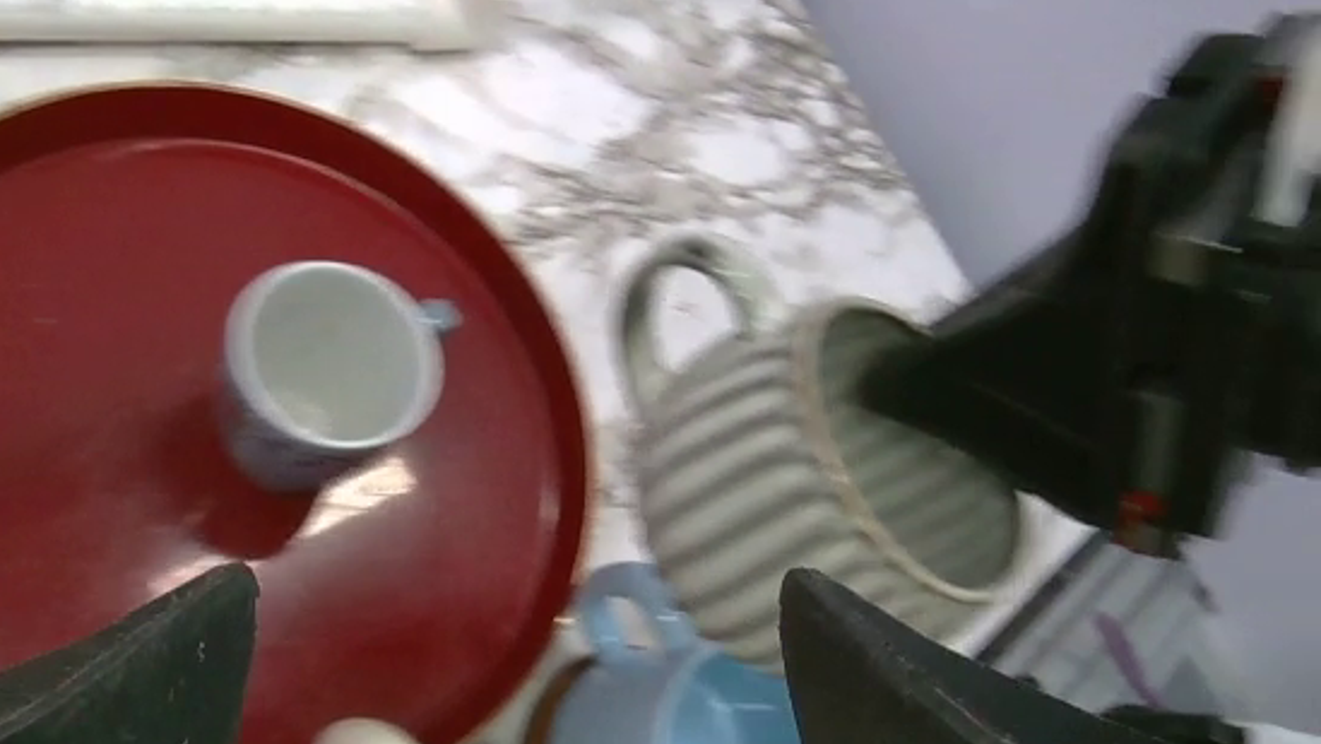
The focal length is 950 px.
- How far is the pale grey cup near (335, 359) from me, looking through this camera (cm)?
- The depth is 36.4 cm.
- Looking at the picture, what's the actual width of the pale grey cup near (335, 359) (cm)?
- About 7.3 cm across.
